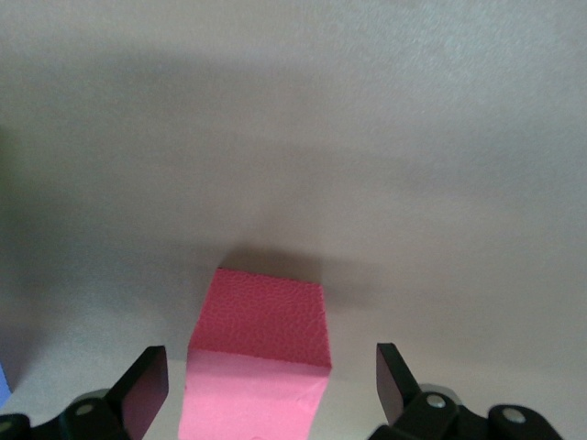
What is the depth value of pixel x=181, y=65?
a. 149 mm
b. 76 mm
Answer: a.
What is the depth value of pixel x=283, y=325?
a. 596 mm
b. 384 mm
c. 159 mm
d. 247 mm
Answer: c.
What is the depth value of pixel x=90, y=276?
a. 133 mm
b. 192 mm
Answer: b.
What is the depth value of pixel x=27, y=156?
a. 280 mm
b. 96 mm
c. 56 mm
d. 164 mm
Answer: d.
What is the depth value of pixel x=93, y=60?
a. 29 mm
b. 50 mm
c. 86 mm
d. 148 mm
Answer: d.
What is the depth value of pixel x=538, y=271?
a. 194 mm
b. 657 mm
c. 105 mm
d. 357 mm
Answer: a.
